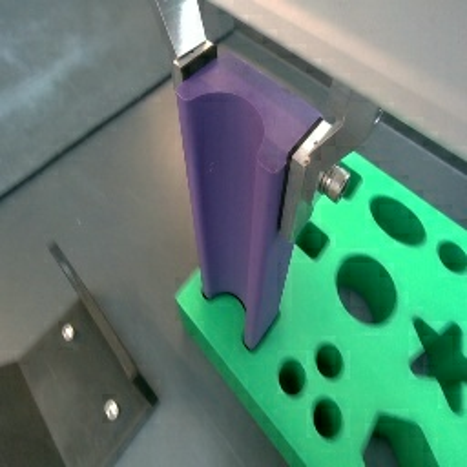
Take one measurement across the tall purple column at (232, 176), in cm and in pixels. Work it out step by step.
True size ≈ 14.4 cm
Edges: (208, 296), (255, 69)
Size in pixels = √((255 - 208)² + (296 - 69)²) = 232 px
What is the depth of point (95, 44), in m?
0.41
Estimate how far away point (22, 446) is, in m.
0.22
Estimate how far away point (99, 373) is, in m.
0.26
